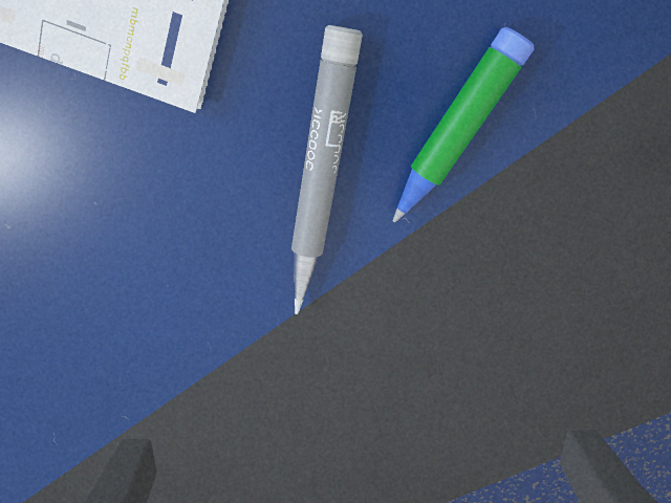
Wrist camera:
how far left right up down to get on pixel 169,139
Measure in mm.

Left: 70 mm, up: 39 mm.

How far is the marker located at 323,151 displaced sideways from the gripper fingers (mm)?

Left: 6 mm.

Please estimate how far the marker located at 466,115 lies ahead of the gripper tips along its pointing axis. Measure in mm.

115 mm.

